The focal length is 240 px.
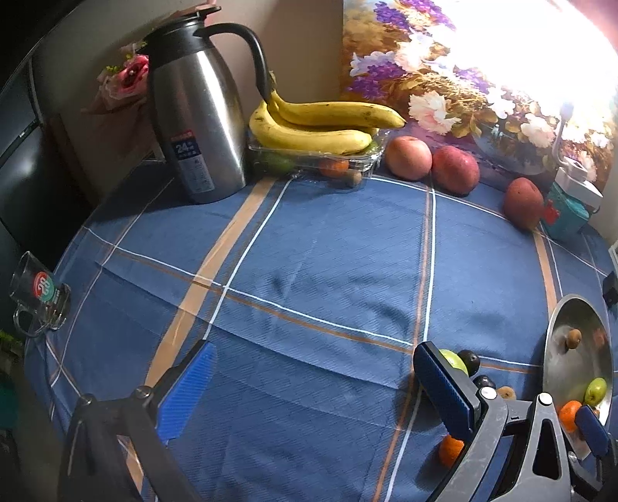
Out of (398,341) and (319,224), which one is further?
(319,224)

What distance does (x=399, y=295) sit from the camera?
22.1cm

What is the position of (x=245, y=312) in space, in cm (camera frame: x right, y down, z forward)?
(-6.4, 3.9, 21.9)

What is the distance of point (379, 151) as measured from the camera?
0.260 meters

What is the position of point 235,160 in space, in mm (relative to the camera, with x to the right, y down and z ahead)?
(-106, -153, 287)

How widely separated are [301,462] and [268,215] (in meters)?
0.268

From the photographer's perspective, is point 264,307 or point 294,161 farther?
point 294,161

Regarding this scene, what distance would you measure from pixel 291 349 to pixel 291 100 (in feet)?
1.265

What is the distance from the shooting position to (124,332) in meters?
0.206

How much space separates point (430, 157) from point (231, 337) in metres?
0.349

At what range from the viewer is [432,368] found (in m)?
0.089

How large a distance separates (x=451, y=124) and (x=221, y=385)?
0.464 m

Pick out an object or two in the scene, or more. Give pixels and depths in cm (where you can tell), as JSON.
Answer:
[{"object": "steel thermos jug", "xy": [201, 128], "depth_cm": 22.3}, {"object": "glass mug", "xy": [39, 297]}]

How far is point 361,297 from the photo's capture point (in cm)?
22.2

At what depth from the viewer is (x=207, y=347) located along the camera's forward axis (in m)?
0.102

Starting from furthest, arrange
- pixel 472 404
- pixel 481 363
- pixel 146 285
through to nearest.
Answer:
pixel 146 285 > pixel 481 363 > pixel 472 404

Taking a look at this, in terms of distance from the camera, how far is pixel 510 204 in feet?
0.843

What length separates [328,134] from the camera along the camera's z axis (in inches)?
10.54
